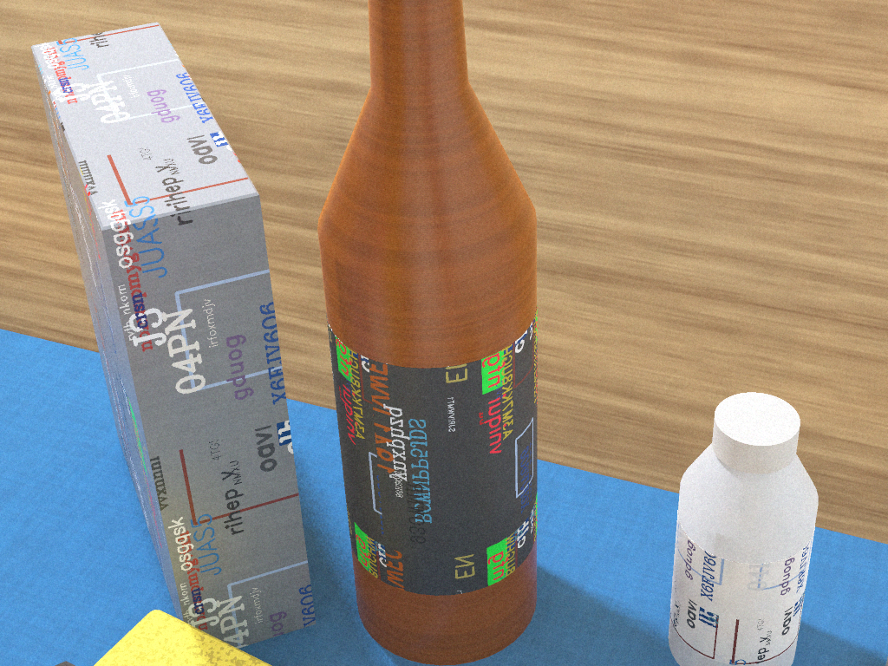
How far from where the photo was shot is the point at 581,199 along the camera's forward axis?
2.414 feet

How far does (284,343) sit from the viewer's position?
0.881m

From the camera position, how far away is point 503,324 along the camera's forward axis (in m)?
0.488

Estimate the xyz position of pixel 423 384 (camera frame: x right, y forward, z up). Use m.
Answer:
(-0.007, 0.491, -0.018)

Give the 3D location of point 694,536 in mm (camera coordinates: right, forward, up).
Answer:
(92, 526, -75)

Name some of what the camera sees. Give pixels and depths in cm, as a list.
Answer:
- box [182, 327]: 49.1 cm

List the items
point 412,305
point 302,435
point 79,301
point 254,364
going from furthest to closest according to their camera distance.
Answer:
point 79,301 → point 302,435 → point 254,364 → point 412,305

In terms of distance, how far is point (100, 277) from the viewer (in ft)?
1.722

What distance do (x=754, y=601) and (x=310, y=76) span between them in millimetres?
378

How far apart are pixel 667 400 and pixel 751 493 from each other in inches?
10.99

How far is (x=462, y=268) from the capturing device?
1.531 feet

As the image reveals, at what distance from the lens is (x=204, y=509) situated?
0.538 metres

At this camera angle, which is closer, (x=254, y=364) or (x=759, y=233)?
(x=254, y=364)

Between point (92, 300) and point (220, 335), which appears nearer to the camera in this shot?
point (220, 335)

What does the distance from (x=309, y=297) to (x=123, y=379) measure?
0.312m

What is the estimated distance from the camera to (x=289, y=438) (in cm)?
53.5

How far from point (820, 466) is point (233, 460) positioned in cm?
37.0

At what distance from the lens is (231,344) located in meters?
0.502
